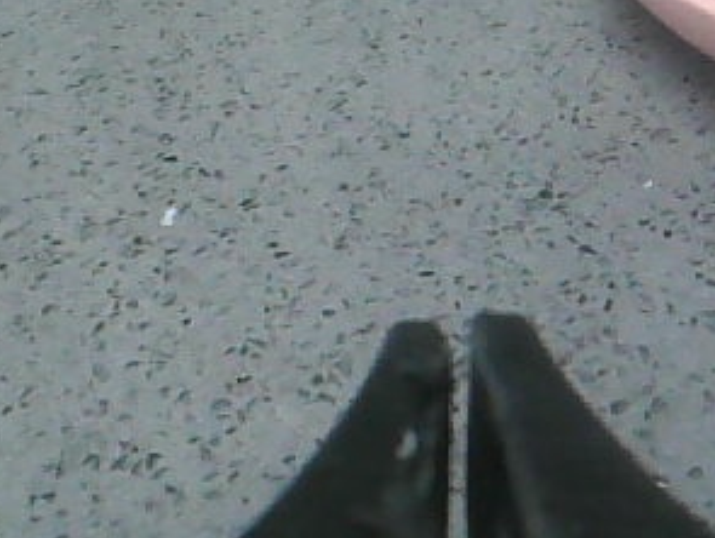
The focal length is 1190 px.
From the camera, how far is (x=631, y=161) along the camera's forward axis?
22.0 cm

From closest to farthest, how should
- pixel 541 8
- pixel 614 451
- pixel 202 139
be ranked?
pixel 614 451
pixel 202 139
pixel 541 8

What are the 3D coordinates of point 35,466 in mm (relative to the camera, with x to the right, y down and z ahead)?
(-46, 28, 183)

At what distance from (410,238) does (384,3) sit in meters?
0.088

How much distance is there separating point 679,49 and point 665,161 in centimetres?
4.0

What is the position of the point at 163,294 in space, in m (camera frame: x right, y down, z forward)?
(-0.033, 0.004, 0.208)

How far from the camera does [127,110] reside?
25.5 centimetres

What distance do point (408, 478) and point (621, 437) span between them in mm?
96

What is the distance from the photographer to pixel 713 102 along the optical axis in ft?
0.755

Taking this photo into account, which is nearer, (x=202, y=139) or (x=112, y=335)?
(x=112, y=335)

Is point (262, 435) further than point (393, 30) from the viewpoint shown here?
No

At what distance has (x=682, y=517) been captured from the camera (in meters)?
0.078

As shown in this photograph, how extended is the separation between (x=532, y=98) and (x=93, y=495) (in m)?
0.116

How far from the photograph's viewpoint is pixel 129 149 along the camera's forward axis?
24.3 cm

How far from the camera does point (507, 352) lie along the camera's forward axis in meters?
0.105

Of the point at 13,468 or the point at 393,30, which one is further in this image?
the point at 393,30

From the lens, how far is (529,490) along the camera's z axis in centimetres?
8.2

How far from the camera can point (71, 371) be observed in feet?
0.647

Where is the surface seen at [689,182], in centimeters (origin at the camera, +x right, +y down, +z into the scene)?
(6.0, -1.5, 21.3)

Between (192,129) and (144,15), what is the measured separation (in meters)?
0.054

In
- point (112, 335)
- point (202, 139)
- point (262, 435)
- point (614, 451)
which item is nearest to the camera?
point (614, 451)

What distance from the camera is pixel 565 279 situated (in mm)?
198

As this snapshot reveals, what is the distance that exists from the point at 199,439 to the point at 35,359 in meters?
0.035
